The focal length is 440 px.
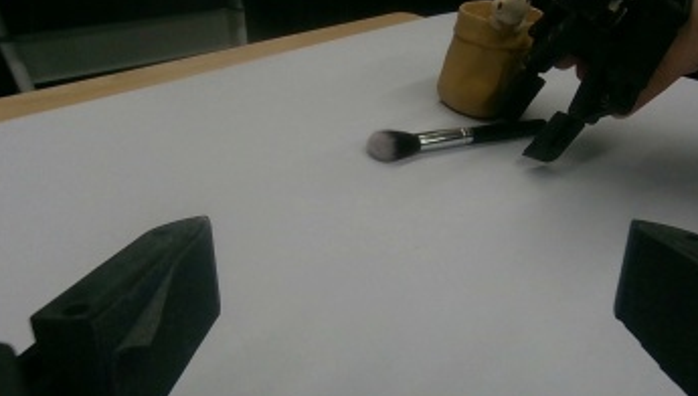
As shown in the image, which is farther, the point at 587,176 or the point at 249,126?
the point at 249,126

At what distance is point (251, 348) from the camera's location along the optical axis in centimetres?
18.8

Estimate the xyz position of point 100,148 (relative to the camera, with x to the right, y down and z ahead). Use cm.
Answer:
(-17.1, -3.4, 31.3)

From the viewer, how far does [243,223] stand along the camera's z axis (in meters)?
0.25

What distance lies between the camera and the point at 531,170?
0.31 m

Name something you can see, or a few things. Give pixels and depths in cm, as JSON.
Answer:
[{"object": "small tan pot", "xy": [476, 63], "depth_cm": 34.8}]

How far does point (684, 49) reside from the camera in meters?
0.25

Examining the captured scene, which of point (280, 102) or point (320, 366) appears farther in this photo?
point (280, 102)

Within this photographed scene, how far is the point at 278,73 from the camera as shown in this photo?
0.44 m

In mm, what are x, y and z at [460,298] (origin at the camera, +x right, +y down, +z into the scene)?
(55, 50, 214)

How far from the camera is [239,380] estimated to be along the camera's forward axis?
0.577ft

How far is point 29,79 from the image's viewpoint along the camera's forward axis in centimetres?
140.1

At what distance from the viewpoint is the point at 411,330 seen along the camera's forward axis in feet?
0.65

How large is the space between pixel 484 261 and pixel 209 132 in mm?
222

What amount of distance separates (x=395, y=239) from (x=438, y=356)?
77 millimetres

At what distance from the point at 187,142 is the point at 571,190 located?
0.897ft

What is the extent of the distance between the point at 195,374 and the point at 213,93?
27.4cm
